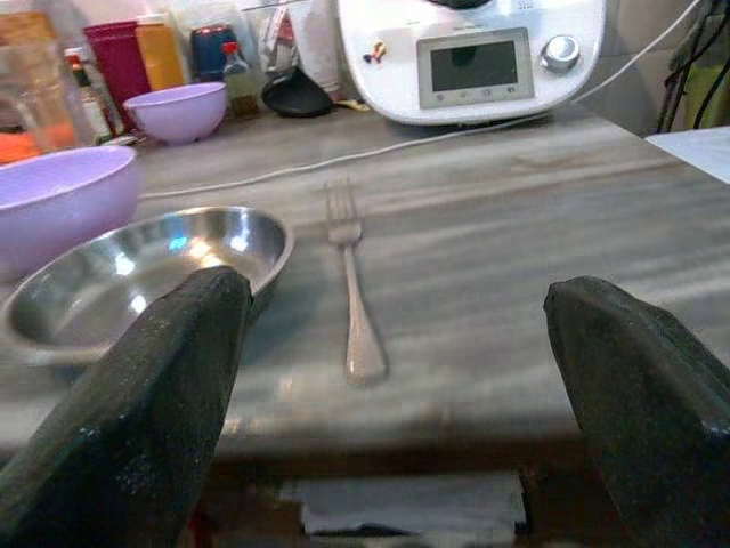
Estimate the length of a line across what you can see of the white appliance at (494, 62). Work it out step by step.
Actual size ≈ 25.5 cm
Edge pixels: (348, 62), (595, 62)
Size in pixels = 595 - 348 = 247 px
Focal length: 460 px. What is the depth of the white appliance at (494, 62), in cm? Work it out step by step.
Distance = focal length · actual size / size in pixels = 460 · 25.5 / 247 = 47.5 cm
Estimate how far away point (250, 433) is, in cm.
18.6
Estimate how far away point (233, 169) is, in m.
0.481
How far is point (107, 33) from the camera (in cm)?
66.5
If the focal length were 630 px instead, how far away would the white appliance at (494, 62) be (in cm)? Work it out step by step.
Distance = focal length · actual size / size in pixels = 630 · 25.5 / 247 = 65.0 cm
